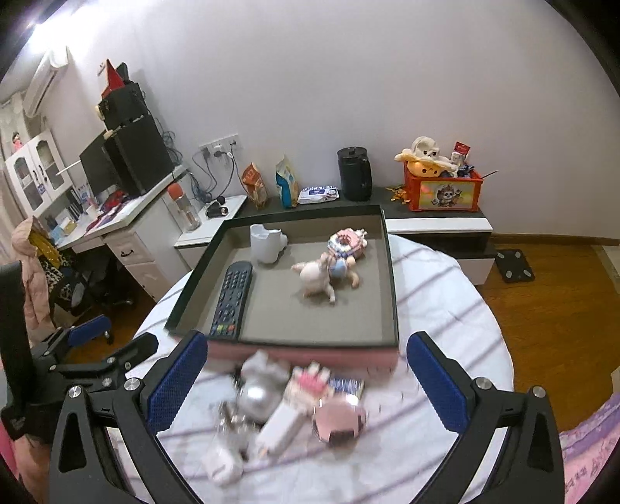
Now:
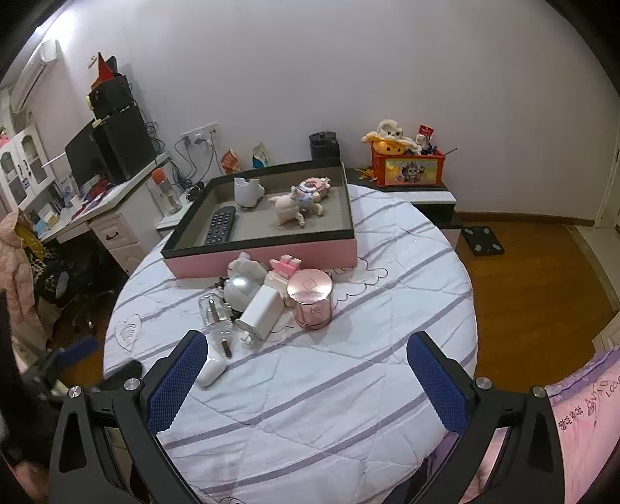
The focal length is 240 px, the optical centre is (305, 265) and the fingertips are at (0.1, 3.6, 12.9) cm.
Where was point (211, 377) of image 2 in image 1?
[227, 480]
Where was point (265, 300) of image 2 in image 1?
[285, 423]
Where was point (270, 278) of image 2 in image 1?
[292, 392]
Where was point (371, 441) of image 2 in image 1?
out of view
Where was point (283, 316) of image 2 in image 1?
[305, 425]
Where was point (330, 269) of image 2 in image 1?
[364, 371]
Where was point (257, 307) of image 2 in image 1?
[276, 429]
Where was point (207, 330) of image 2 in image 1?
[221, 432]
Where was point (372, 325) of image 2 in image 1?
[403, 446]
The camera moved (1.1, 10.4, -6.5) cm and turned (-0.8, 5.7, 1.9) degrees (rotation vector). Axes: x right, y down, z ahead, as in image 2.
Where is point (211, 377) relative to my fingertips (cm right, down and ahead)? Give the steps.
Match in image 1: (227, 480)
Lens distortion: too large to triangulate
Depth ≈ 22.0 cm
Right of the camera ≈ -10.0 cm
Down from the camera ≈ 11.8 cm
From the fingertips = (right, down, depth) - fingertips = (-10.0, 11.8, 22.0) - (0.1, 3.6, 12.9) = (-10.1, 8.2, 9.1) cm
Is that point where the fingertips would close? no
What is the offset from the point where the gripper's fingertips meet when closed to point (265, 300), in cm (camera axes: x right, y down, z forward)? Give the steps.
Match in image 1: (285, 423)
Lens distortion: too large to triangulate
Depth ≈ 25.1 cm
Right of the camera = (x - centre x) × depth / focal length = (265 - 305) × 25.1 / 240 = -4.2 cm
Down from the camera = (y - centre y) × depth / focal length = (300 - 265) × 25.1 / 240 = 3.7 cm
From the fingertips = (right, down, depth) - fingertips = (-4.2, 3.7, 25.1) - (0.1, 3.6, 12.9) = (-4.3, 0.1, 12.2) cm
Is that point where the fingertips would close? no
